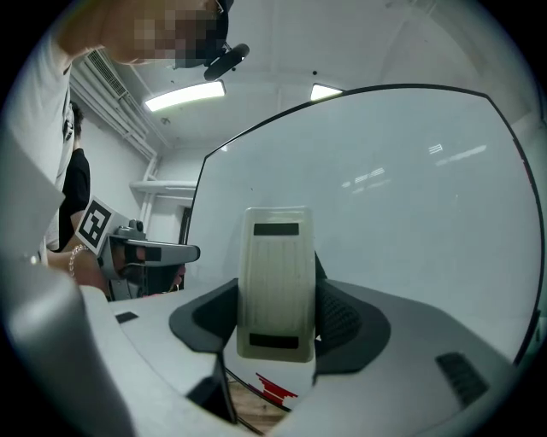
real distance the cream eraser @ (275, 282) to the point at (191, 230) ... 578 millimetres
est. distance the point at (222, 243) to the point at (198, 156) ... 2673 millimetres
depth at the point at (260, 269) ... 83 millimetres
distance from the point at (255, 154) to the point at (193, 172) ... 2421 millimetres
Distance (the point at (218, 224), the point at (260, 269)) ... 371 millimetres
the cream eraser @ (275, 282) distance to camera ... 80 millimetres
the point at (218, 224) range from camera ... 407 millimetres
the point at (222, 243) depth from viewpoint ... 376 millimetres
